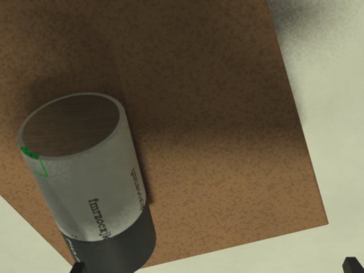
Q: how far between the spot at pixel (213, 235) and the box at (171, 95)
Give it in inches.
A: about 3 inches
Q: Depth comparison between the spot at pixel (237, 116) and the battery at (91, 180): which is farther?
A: the spot at pixel (237, 116)
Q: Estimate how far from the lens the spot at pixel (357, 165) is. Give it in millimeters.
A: about 248 millimeters
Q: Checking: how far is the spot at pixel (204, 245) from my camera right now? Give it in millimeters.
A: about 195 millimeters
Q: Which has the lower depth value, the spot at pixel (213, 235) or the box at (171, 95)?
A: the box at (171, 95)
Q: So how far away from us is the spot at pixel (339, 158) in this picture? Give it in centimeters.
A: about 24 centimeters
